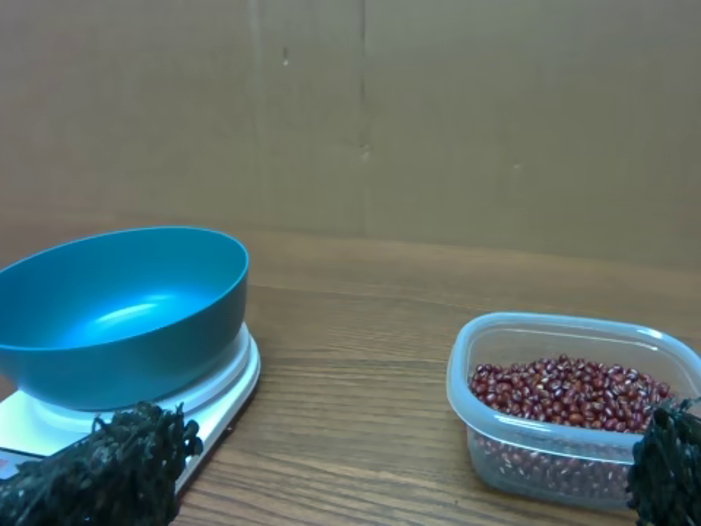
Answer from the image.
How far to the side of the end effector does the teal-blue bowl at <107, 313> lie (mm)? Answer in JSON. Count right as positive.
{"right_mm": -247}
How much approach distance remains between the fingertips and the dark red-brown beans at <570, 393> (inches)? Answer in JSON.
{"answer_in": 6.5}
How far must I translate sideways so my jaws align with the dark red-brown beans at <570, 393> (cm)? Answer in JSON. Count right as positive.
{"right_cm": 9.6}
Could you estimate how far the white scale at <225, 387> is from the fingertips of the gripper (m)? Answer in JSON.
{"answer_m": 0.273}
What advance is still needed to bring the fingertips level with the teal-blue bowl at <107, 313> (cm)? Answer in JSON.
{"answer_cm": 24.9}
